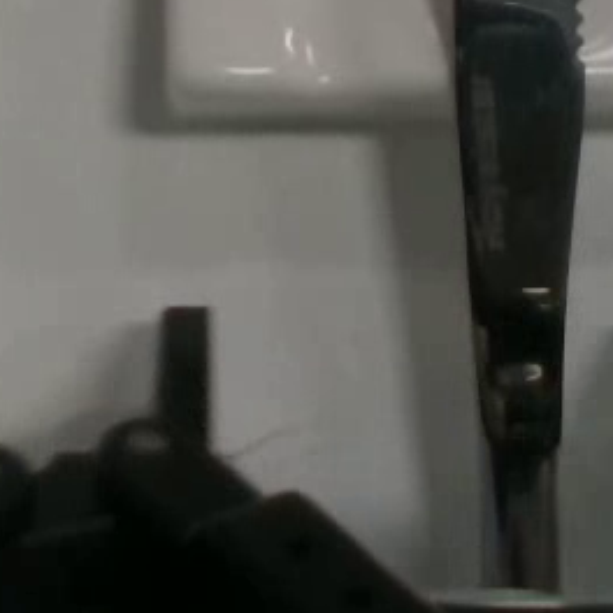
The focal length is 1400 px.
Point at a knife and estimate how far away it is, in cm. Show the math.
Pixel: (521, 75)
Edges: (458, 87), (583, 87)
Size in pixels = 583 - 458 = 125 px
Real size ≈ 1.7 cm
Depth = focal length × real size / size in pixels = 1400 × 1.7 / 125 = 19.0 cm
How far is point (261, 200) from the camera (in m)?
0.21
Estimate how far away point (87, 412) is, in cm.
20.7
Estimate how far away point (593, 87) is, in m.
0.20
